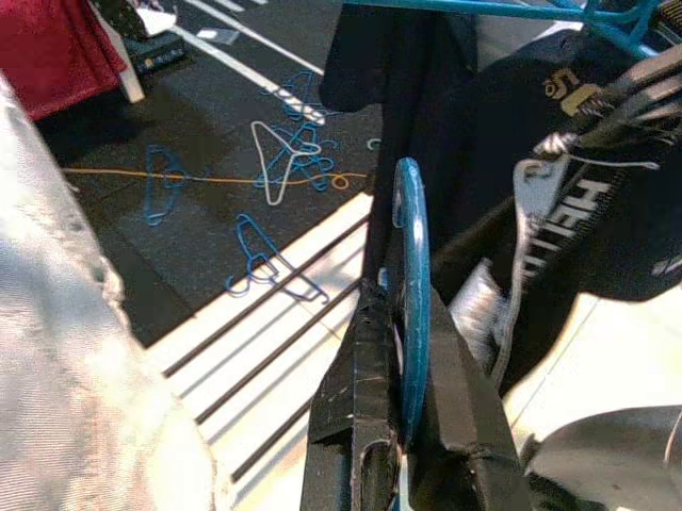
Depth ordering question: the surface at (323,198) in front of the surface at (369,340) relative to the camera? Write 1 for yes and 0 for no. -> 0
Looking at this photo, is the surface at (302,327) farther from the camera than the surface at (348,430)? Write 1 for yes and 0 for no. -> 1
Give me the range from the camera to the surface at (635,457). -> 36.7 cm, roughly.
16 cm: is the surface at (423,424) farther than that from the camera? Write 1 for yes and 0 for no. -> 0
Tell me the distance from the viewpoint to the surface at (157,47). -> 142.9 cm or so.
